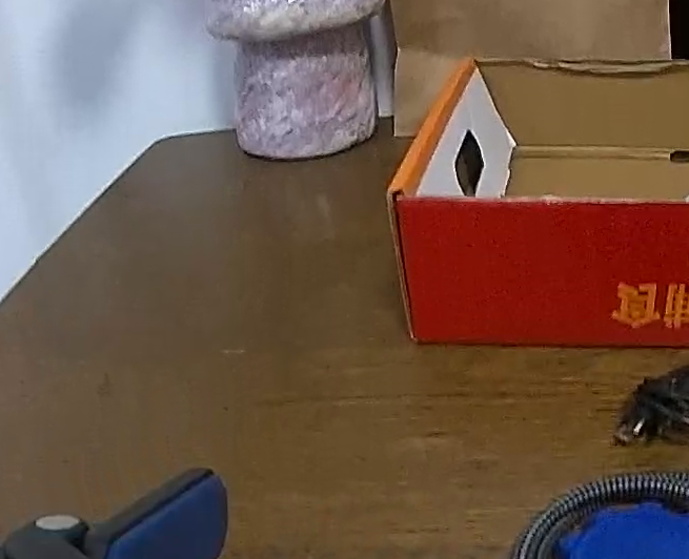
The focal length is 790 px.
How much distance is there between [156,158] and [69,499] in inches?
15.18

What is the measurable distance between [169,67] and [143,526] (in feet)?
2.024

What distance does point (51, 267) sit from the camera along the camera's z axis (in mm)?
471

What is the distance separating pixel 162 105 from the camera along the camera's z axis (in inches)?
27.29

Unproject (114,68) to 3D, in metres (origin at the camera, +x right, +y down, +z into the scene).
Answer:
(-0.216, -0.190, 0.683)

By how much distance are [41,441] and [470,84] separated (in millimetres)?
316

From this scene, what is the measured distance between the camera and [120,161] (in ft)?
2.388

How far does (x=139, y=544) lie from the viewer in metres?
0.111

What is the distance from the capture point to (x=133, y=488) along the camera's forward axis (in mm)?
287

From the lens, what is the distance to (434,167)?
35.5 centimetres

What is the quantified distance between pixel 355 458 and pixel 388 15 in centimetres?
41.1

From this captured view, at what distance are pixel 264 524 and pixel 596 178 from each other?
12.53 inches

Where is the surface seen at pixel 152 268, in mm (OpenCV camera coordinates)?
(-113, -6, 449)

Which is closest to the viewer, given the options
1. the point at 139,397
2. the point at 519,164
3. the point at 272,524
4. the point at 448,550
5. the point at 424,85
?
the point at 448,550

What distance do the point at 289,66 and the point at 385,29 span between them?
0.103m

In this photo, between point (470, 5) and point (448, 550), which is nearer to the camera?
point (448, 550)

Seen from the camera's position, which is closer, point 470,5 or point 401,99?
point 470,5

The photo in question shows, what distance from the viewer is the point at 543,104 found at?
0.494m

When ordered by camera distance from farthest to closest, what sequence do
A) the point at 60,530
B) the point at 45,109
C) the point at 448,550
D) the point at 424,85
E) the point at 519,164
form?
the point at 45,109 > the point at 424,85 > the point at 519,164 > the point at 448,550 > the point at 60,530

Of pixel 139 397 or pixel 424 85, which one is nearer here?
pixel 139 397

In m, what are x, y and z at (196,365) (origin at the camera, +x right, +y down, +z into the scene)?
(-0.069, 0.039, 0.354)

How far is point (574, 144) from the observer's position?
19.72 inches

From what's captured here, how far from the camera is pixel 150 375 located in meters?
0.352
